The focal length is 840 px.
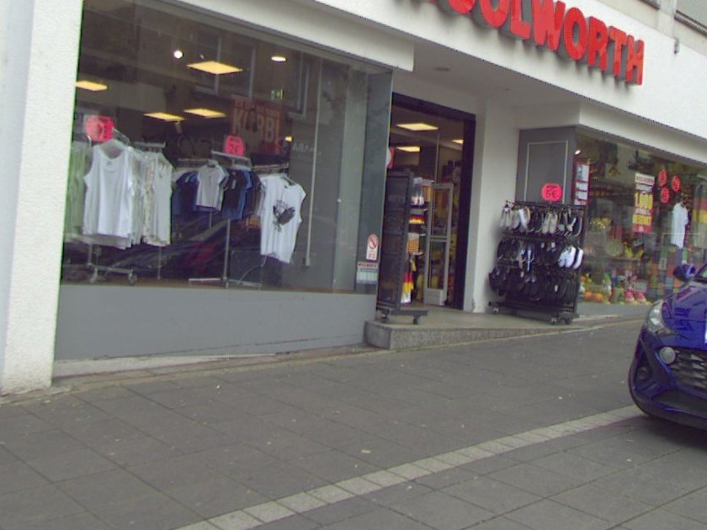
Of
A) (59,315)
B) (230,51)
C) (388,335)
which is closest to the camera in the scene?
(59,315)

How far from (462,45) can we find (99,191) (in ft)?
14.1

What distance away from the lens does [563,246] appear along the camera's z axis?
11.1 m

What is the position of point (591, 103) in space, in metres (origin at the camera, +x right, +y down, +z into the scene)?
(3.11, -2.06, 11.17)

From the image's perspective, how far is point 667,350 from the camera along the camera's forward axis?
5.67 meters

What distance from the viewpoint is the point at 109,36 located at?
10.2 meters

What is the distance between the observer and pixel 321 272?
884 centimetres

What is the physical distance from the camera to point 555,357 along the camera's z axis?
8344 mm

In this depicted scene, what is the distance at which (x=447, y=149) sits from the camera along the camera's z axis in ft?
56.2

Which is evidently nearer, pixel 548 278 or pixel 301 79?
pixel 301 79

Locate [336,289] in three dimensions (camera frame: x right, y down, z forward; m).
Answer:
(-0.19, 0.23, 8.38)

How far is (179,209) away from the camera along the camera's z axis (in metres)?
8.31

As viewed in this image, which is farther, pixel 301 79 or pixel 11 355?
pixel 301 79

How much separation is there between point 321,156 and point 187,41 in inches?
107

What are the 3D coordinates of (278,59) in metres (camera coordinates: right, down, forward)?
(-1.01, -2.62, 10.90)

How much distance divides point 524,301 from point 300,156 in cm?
419

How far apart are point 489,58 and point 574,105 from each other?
7.58 ft

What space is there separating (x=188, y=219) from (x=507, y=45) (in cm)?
409

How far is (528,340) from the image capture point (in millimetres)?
9208

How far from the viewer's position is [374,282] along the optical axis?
8.83 m

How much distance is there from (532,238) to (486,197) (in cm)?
81

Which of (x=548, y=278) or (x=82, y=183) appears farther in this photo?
(x=548, y=278)

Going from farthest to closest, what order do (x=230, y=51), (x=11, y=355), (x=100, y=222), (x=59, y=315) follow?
1. (x=230, y=51)
2. (x=100, y=222)
3. (x=59, y=315)
4. (x=11, y=355)
